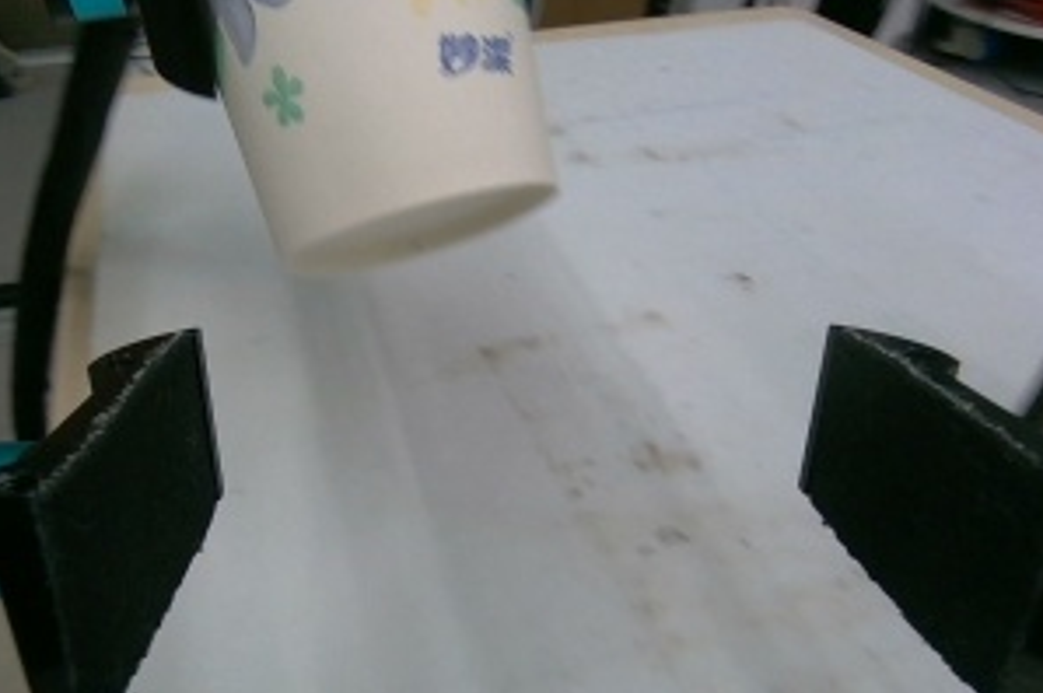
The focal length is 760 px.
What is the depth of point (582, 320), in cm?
29.8
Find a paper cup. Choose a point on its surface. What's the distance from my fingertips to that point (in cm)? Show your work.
Where the fingertips would meet: at (510, 456), depth ≈ 11.2 cm
Paper cup: at (376, 82), depth ≈ 11.6 cm
Forward = object depth − fingertip depth = 11.6 − 11.2 = 0.4 cm
Right of the fingertips ≈ -2.0 cm
Down from the fingertips ≈ -5.7 cm
Distance = √(forward² + right² + down²) = √(0.4² + (-2.0)² + (-5.7)²) = 6.1 cm
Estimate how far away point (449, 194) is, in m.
0.12
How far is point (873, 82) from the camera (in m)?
0.48
